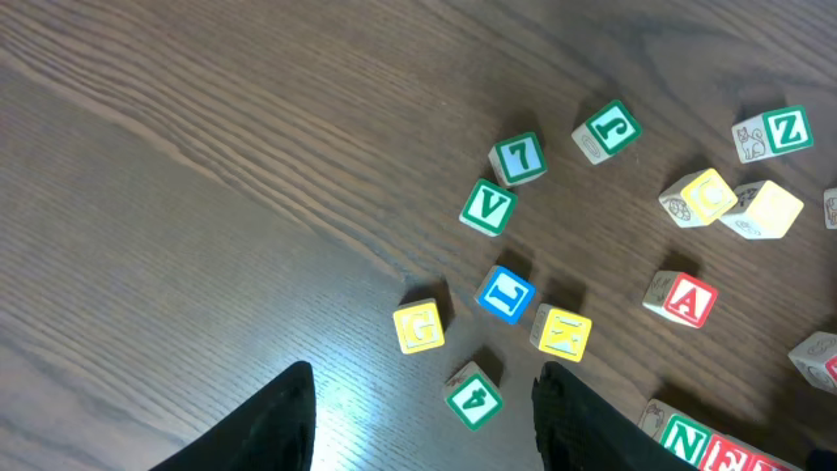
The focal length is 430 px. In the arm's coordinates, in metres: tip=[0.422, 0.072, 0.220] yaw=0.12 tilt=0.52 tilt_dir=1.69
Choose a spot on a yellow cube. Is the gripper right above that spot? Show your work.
Yellow cube: at (416, 314)
Going straight down, the gripper lands at: (420, 304)
Offset right in the image ≈ -0.003 m
Offset up in the image ≈ -0.008 m
Image right, in the arm's axes = (cos(yaw), sin(yaw)) = (cos(0.12), sin(0.12)) = (0.993, 0.120)
Image up, in the arm's axes = (-sin(yaw), cos(yaw)) = (-0.120, 0.993)
Move = offset right * image right + offset up * image up = -0.003 * (0.993, 0.120) + (-0.008) * (-0.120, 0.993) = (-0.002, -0.008) m
New position = tip + move = (0.422, 0.072) + (-0.002, -0.008) = (0.420, 0.064) m
Length of the move = sqrt((-0.002)^2 + (-0.008)^2) = 0.008 m
Lined up (within 0.02 m)? 0.008 < 0.02, so yes
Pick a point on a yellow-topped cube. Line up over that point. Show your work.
Yellow-topped cube: at (699, 198)
Going straight down, the gripper lands at: (420, 304)
Offset right in the image ≈ 0.190 m
Offset up in the image ≈ 0.074 m
Image right, in the arm's axes = (cos(yaw), sin(yaw)) = (cos(0.12), sin(0.12)) = (0.993, 0.120)
Image up, in the arm's axes = (-sin(yaw), cos(yaw)) = (-0.120, 0.993)
Move = offset right * image right + offset up * image up = 0.190 * (0.993, 0.120) + 0.074 * (-0.120, 0.993) = (0.180, 0.096) m
New position = tip + move = (0.422, 0.072) + (0.180, 0.096) = (0.602, 0.168) m
Length of the move = sqrt(0.180^2 + 0.096^2) = 0.204 m
Lined up before moving (within 0.02 m)? 0.204 >= 0.02, so no
